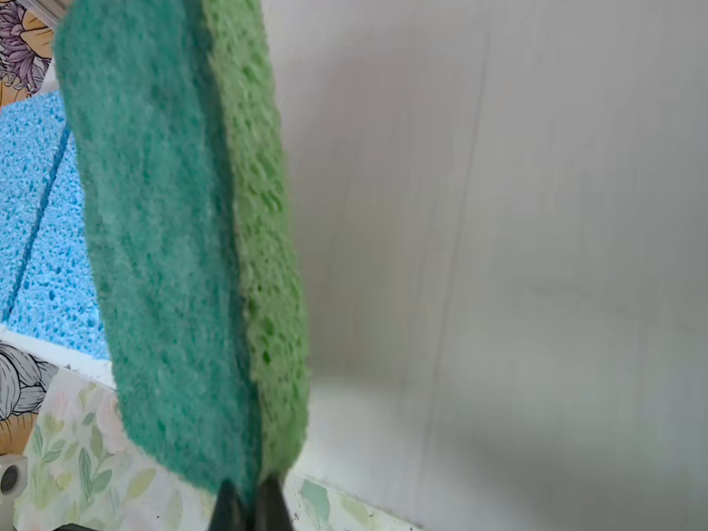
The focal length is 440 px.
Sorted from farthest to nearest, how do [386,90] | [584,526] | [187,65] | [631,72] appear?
[386,90] > [631,72] > [584,526] > [187,65]

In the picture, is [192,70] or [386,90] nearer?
[192,70]

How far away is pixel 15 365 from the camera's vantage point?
61.1cm

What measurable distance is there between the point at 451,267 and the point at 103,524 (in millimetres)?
626

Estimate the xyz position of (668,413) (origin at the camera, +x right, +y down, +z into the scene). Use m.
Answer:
(0.062, 0.028, 0.109)

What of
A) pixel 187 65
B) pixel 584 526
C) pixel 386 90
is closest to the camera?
pixel 187 65

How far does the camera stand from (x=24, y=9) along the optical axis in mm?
523

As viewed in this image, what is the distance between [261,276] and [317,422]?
0.062 m

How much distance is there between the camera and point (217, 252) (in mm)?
78

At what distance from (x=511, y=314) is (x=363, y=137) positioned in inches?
2.68

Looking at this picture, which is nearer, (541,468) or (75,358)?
(541,468)

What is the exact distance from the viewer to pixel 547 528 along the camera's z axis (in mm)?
109

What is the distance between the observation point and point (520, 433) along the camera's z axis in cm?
11.5

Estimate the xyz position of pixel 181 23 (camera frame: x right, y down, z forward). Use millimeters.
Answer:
(-30, -40, 70)

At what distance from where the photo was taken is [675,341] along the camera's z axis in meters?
0.112

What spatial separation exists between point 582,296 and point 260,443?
0.083m

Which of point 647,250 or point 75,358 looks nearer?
point 647,250

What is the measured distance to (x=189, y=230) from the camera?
0.268 feet

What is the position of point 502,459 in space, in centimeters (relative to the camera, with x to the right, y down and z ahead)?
(3.2, 4.2, 11.4)

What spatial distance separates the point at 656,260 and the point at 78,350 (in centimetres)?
17.6

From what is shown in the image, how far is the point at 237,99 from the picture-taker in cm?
7.6

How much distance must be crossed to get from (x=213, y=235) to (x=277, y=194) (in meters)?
0.015

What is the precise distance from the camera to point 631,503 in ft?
0.349
